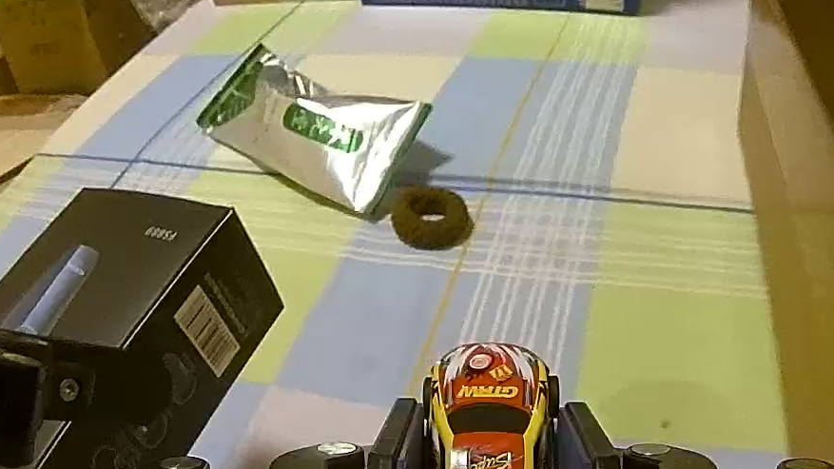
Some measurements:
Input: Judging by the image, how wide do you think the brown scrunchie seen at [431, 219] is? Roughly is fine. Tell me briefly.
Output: I'd estimate 0.05 m.
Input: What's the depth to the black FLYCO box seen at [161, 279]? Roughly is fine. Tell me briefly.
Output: The camera is 0.18 m from the black FLYCO box seen at [161, 279].
